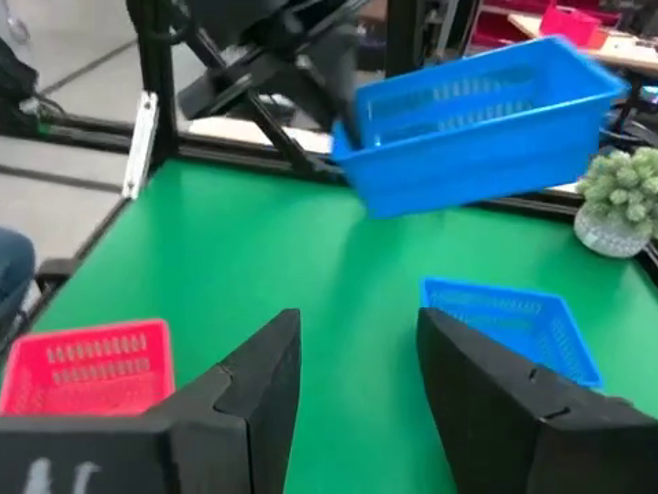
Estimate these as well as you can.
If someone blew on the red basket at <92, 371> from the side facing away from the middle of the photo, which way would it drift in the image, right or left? Right.
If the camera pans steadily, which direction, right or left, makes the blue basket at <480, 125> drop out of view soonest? Left.
